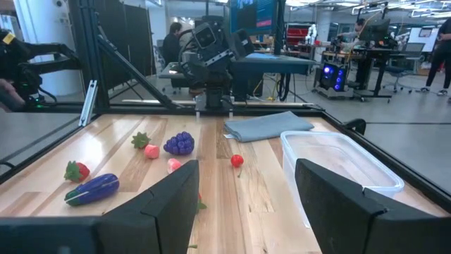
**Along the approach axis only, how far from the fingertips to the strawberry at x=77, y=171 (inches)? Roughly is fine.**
Something like 10 inches.

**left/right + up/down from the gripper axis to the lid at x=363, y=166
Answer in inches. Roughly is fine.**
The sideways and vertical offset from the gripper's axis to the lid at x=363, y=166 is 8 inches to the right and 5 inches down.

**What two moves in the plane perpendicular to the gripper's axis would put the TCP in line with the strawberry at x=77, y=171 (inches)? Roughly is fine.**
It's 10 inches to the left and 6 inches down in the gripper's frame.

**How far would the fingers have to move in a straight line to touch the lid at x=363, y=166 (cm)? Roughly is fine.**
32 centimetres.

